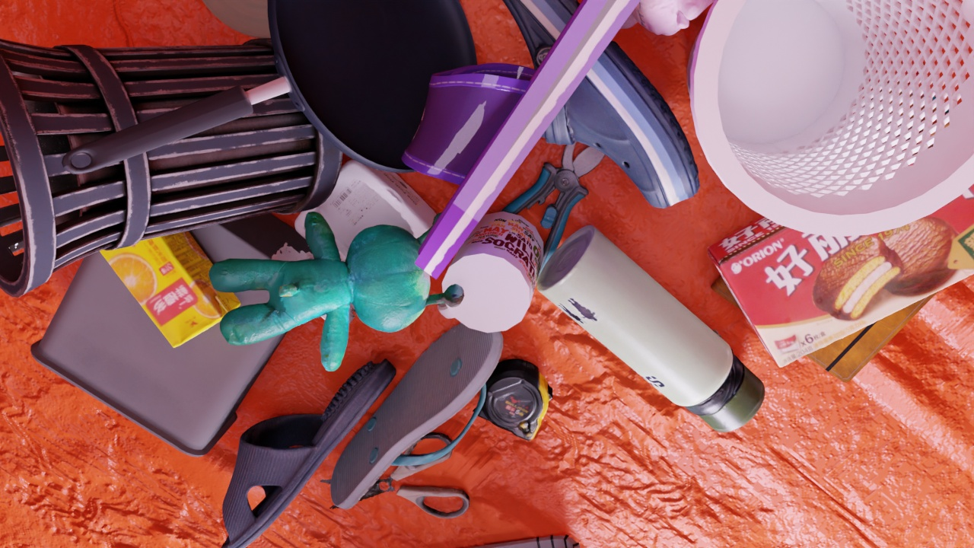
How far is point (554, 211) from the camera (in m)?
0.637
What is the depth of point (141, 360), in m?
0.622
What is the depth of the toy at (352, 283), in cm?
54.7
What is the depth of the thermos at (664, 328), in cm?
64.2
